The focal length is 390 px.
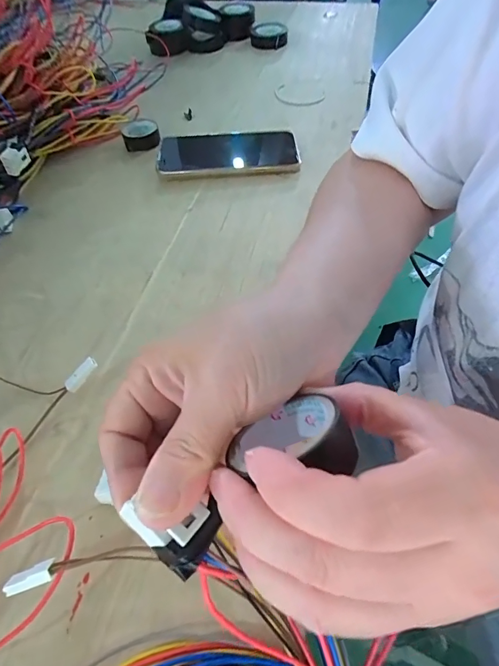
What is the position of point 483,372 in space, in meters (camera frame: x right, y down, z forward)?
(0.131, 0.022, 0.220)

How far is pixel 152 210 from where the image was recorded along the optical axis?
0.424 meters

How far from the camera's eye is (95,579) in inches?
8.67

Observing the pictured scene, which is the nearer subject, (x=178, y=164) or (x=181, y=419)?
(x=181, y=419)

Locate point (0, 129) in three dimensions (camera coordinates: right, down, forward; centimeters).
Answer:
(-27.4, -22.4, 43.2)

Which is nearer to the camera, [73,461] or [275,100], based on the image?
[73,461]

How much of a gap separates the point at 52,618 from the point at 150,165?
44.0 centimetres

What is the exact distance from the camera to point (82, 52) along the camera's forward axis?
0.542 metres

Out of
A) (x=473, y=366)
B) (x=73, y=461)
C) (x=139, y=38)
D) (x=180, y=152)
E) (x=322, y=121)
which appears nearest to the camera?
(x=473, y=366)

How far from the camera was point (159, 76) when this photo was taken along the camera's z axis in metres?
0.629

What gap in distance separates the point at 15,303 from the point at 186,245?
0.160 m

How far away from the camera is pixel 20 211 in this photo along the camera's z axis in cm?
41.1

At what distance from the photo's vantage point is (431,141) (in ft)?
0.779

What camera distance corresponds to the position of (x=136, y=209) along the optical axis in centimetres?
42.8

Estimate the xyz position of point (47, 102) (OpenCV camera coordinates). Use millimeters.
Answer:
(-236, -270, 460)

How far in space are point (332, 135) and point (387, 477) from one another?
0.499 m

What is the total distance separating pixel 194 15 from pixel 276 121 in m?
0.311

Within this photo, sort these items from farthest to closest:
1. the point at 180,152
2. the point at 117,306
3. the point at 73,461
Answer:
the point at 180,152, the point at 117,306, the point at 73,461

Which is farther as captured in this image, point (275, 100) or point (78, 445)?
point (275, 100)

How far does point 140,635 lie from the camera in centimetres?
20.3

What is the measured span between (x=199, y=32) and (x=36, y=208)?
0.469 m

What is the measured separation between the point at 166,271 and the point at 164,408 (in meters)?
0.216

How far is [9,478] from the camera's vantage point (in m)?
0.256
